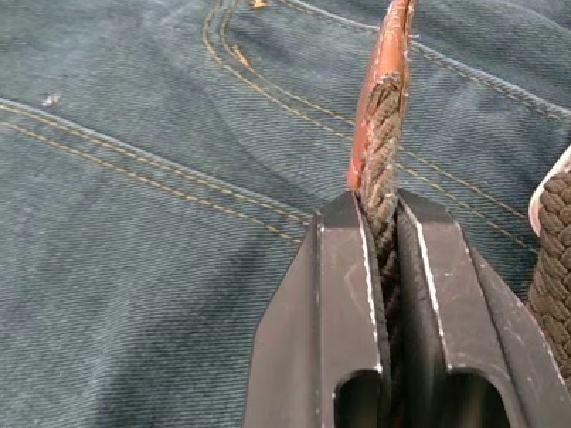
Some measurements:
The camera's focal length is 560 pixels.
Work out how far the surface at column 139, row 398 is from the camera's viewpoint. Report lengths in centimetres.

14.5 cm

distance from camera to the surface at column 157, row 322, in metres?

0.153 m

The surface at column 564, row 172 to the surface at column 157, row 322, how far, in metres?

0.111 m

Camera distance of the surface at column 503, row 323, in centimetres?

6.5 cm

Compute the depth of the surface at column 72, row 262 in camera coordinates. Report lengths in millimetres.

166 mm

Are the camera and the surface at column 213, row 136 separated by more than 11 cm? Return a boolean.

true

